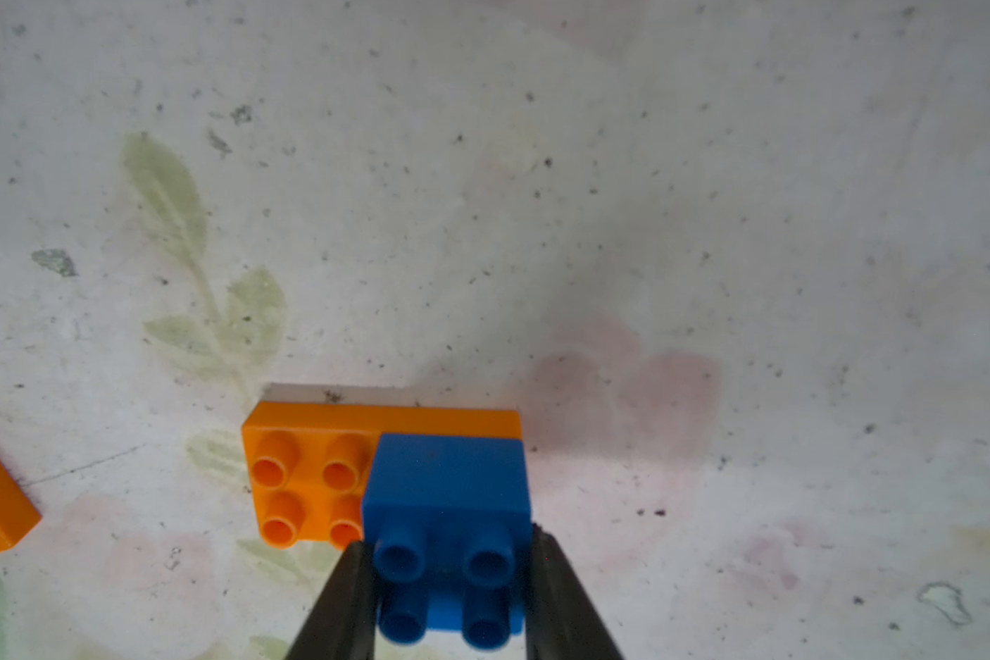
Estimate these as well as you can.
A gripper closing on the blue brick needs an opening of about 3.0 centimeters.
